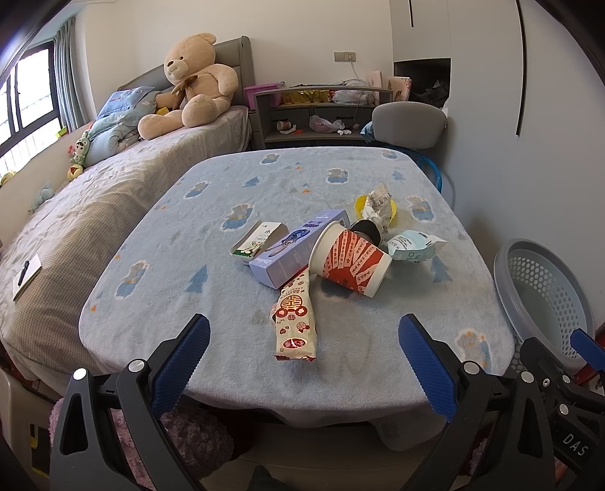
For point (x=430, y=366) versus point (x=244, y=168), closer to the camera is point (x=430, y=366).
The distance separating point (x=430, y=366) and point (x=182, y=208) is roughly fifty-three centimetres.
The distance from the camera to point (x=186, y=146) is eighty centimetres.
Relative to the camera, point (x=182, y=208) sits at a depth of forty-seven centimetres.
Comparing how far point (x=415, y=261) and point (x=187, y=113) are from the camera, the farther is point (x=187, y=113).
